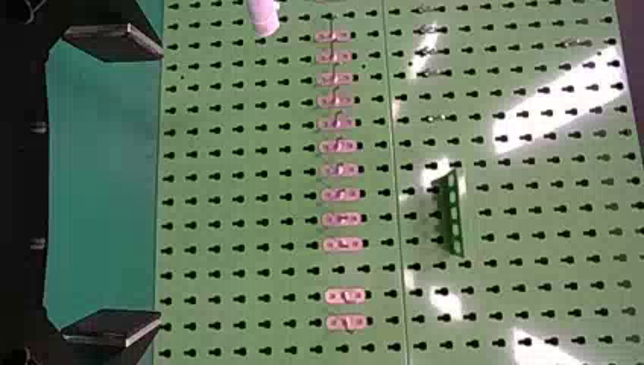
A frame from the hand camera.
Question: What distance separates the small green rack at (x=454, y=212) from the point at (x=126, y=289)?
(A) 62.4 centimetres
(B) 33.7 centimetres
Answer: A

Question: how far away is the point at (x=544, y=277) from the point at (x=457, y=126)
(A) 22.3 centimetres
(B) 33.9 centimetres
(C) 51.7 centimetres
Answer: B

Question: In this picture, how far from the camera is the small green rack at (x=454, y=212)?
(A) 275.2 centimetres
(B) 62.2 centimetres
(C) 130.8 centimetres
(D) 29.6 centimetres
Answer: B

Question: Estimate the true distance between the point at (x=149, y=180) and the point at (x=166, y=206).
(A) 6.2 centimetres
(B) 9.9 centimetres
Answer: A

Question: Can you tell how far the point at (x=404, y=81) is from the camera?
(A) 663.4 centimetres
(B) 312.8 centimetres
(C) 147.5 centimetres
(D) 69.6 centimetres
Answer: D

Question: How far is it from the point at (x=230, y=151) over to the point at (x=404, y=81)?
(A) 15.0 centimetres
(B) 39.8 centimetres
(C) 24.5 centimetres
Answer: B

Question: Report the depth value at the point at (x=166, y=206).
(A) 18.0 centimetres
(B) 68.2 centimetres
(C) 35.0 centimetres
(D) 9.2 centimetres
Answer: B

